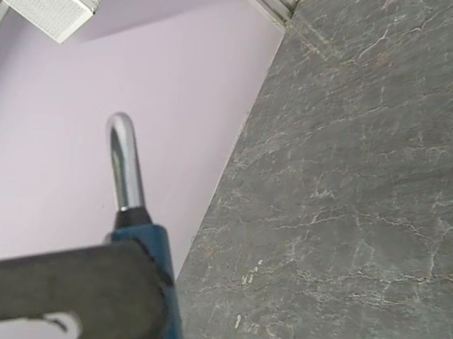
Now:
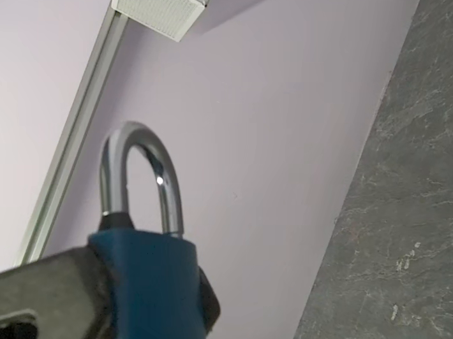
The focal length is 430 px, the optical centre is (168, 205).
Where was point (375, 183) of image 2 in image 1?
[229, 206]
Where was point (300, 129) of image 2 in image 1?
[168, 150]
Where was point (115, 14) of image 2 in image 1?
out of view
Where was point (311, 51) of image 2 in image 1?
[183, 80]
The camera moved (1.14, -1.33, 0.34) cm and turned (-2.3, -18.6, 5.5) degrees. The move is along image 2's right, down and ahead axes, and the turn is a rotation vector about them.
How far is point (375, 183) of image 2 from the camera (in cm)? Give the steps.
In image 1: (229, 206)
Lens distortion: small
Corrected for the turn = (229, 206) rotated by (2.3, 18.6, -5.5) degrees = (383, 174)
Shift in y = 174 - 183 = -9 px, too small to triangulate
Depth ≈ 54.3 cm
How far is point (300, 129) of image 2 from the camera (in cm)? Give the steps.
In image 1: (168, 150)
Lens distortion: small
Corrected for the turn = (168, 150) rotated by (2.3, 18.6, -5.5) degrees = (306, 122)
Shift in y = 122 - 129 = -7 px, too small to triangulate
Depth ≈ 65.3 cm
